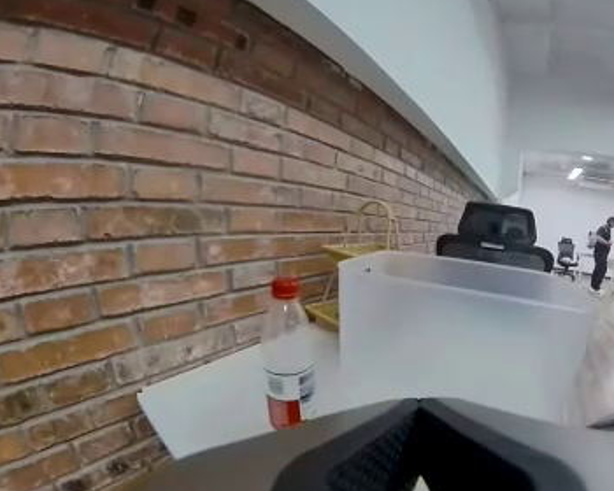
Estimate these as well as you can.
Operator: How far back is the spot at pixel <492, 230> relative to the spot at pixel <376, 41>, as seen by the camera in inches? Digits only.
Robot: 12.7
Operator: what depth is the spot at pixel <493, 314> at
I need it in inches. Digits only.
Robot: 8.8
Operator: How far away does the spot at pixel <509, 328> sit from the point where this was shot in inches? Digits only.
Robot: 8.5
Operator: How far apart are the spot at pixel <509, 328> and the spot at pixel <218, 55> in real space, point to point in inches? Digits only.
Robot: 24.7
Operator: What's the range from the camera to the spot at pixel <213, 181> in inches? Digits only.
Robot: 19.6
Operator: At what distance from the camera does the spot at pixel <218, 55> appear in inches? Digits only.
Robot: 17.8
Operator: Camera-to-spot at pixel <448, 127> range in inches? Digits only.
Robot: 36.6
